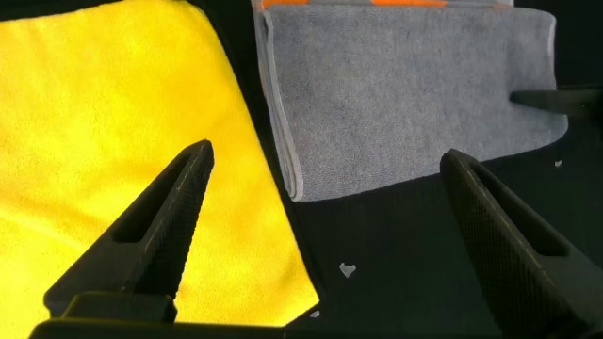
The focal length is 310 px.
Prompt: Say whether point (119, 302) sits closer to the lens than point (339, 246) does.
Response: yep

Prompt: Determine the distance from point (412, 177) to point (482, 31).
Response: 186 millimeters

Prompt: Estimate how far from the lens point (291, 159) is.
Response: 238 millimeters

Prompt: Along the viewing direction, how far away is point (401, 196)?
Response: 296 millimeters

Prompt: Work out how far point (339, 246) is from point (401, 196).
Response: 81 millimeters

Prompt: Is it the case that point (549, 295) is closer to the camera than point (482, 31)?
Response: yep

